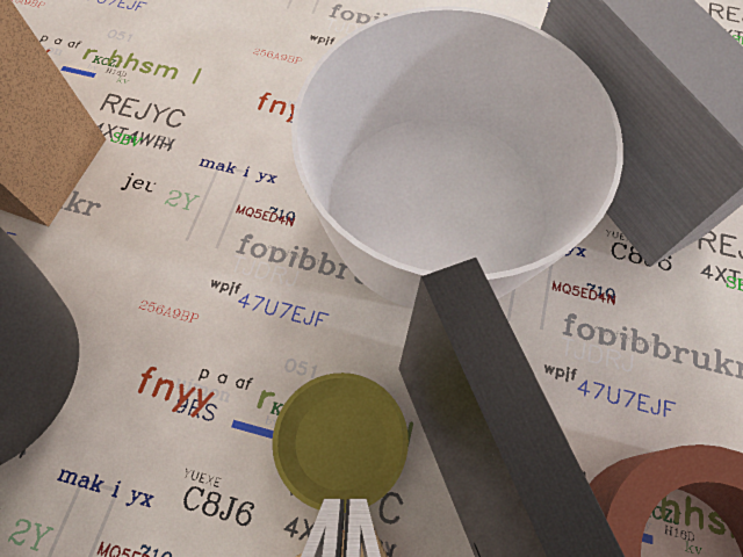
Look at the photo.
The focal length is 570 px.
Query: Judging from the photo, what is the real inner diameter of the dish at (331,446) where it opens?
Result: 3 in
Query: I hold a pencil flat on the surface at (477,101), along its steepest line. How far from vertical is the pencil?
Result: 11°
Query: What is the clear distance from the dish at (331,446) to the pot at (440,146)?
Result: 2 in
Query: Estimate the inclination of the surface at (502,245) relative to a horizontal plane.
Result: 0°
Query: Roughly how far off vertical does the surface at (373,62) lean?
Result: 9°
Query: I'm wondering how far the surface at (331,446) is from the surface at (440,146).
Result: 8 in
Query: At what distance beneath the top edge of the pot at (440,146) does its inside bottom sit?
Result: 3 in
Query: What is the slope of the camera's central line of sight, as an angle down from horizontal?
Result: 67°
